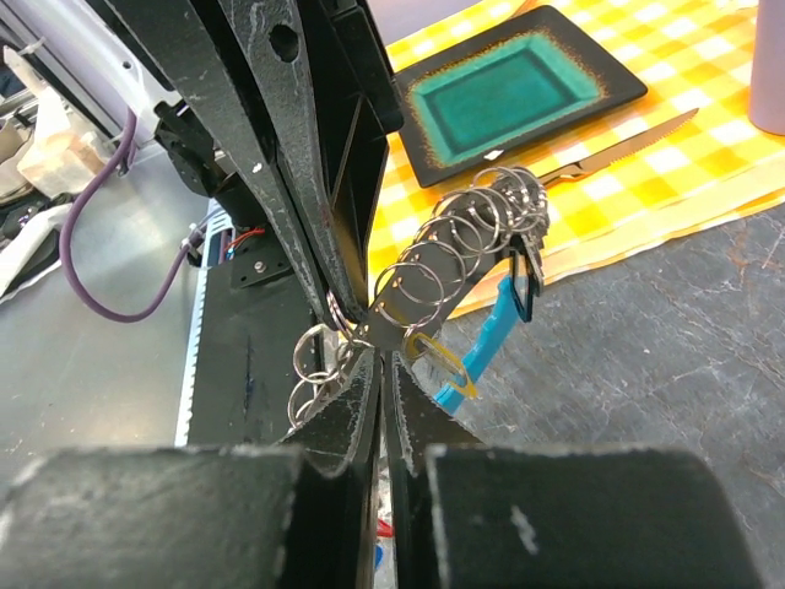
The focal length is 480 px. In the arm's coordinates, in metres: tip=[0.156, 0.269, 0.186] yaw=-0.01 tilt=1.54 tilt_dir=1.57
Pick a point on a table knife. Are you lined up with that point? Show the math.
Table knife: at (582, 168)
Where the gripper would land if lowered vertically: (484, 508)
Offset right in the picture ≈ 0.118 m
Offset up in the picture ≈ 0.249 m
Picture right, in the arm's axes = (cos(yaw), sin(yaw)) = (cos(-0.01), sin(-0.01)) = (1.000, -0.010)
Picture up, in the arm's axes = (-sin(yaw), cos(yaw)) = (0.010, 1.000)
Move = offset right × picture right + offset up × picture up = 0.118 × (1.000, -0.010) + 0.249 × (0.010, 1.000) = (0.120, 0.248) m
New position = tip + move = (0.156, 0.269) + (0.120, 0.248) = (0.276, 0.517) m
Length of the move = √(0.120² + 0.248²) = 0.276 m
Lined up (within 0.02 m)? 0.276 ≥ 0.02, so no
